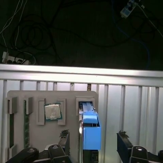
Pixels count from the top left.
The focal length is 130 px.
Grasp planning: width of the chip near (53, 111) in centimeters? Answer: The physical width of the chip near (53, 111) comes out to 4 cm.
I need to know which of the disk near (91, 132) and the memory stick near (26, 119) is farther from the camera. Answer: Comparing how far the disk near (91, 132) and the memory stick near (26, 119) are from the camera, the farther is the memory stick.
